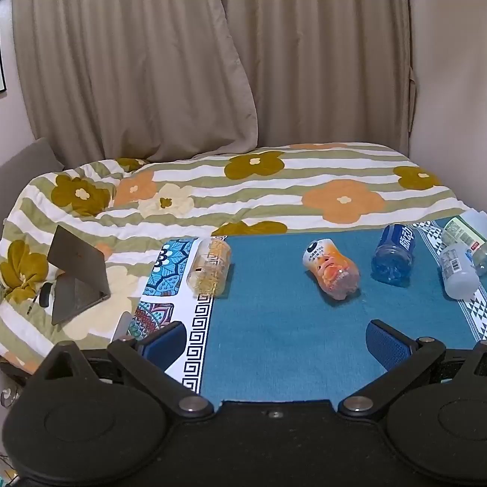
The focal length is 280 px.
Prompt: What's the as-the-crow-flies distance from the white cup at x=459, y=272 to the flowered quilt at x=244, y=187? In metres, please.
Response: ~0.863 metres

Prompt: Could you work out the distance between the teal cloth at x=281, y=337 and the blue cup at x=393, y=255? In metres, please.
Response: ~0.201 metres

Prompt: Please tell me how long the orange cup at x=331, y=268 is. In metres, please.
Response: ~0.097 metres

